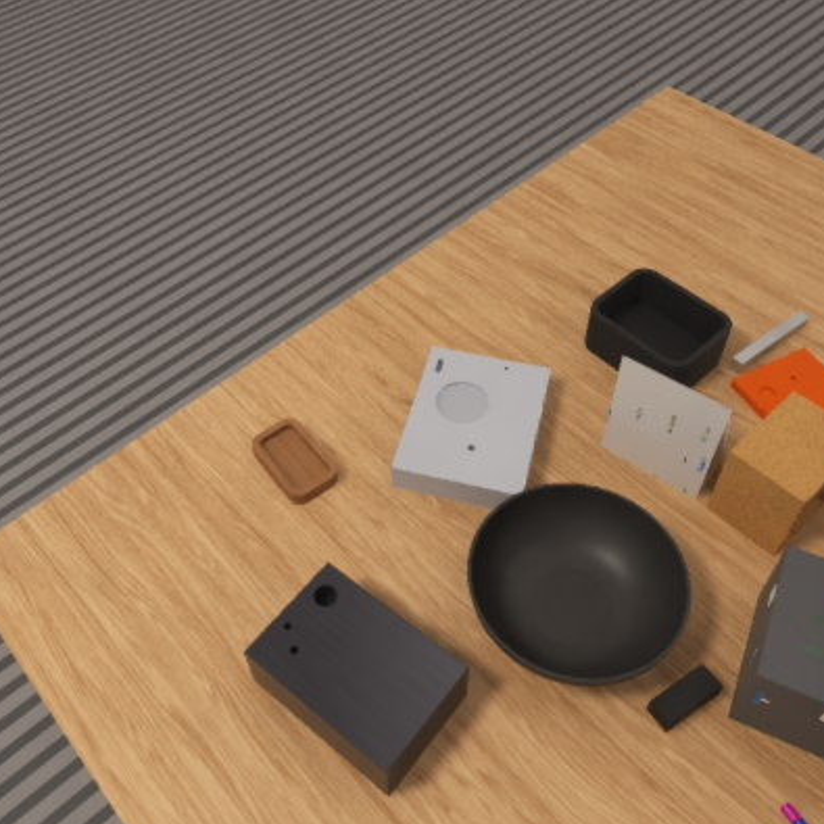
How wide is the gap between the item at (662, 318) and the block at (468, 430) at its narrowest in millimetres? 65
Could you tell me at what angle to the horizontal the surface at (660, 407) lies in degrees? 90
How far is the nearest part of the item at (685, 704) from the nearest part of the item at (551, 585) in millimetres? 22
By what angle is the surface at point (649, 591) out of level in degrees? 43
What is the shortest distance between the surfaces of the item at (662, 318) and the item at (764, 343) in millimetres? 10
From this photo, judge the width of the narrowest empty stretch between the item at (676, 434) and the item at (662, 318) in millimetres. 27
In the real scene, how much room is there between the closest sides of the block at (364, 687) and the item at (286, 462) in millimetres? 91
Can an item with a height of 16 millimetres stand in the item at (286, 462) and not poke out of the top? no
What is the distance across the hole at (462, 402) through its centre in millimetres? 49
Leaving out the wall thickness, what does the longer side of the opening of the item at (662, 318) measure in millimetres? 100
